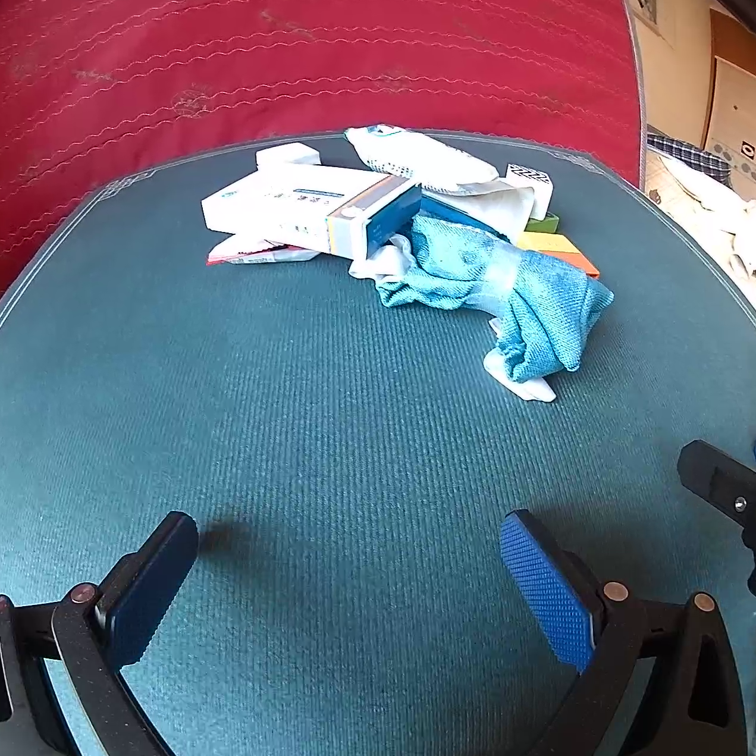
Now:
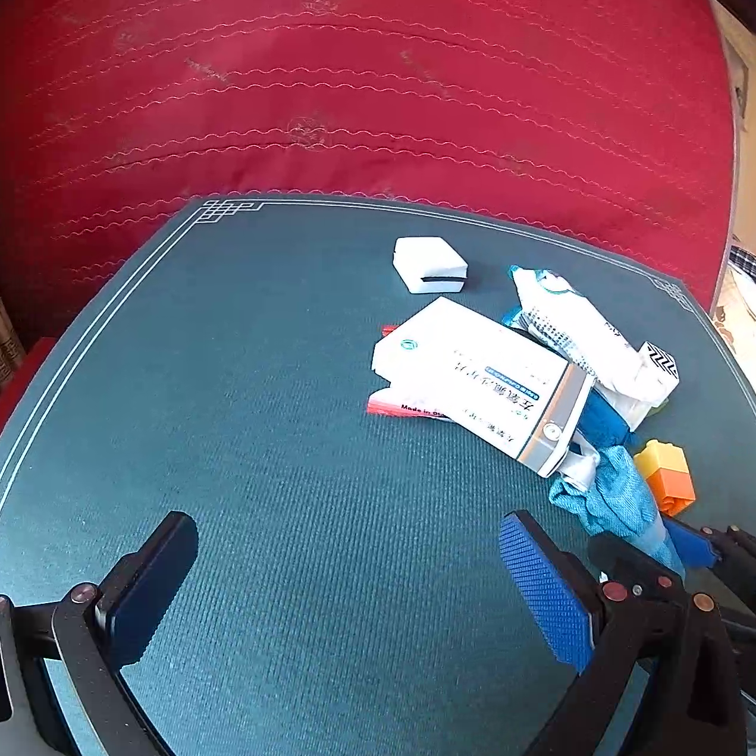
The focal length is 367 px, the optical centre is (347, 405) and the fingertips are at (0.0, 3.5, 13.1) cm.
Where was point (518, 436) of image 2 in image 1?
[322, 226]
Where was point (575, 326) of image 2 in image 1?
[410, 156]
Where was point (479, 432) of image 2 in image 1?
[296, 241]
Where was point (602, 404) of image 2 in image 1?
[447, 211]
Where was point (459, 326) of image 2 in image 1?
[282, 174]
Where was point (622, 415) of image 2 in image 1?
[477, 218]
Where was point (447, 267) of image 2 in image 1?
[300, 157]
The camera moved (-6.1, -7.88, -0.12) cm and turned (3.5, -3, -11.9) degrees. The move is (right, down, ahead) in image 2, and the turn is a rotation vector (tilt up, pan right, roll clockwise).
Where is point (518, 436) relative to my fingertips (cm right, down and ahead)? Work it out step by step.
In image 1: (322, 226)
Lens distortion: too large to triangulate
Depth: about 14.1 cm
Right of the camera: about 7.1 cm
Down from the camera: about 1.3 cm
Offset = (right, down, depth) - fingertips = (7.1, 1.3, 14.1) - (0.0, 3.5, 13.1) = (7.1, -2.2, 1.0) cm
Between the fingers? no
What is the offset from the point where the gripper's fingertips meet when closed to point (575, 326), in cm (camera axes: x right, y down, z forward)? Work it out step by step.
In image 1: (410, 156)
Lens distortion: too large to triangulate
Depth: about 18.8 cm
Right of the camera: about 13.8 cm
Down from the camera: about -4.8 cm
Offset = (right, down, depth) - fingertips = (13.8, -4.8, 18.8) - (0.0, 3.5, 13.1) = (13.8, -8.3, 5.7) cm
Between the fingers? no
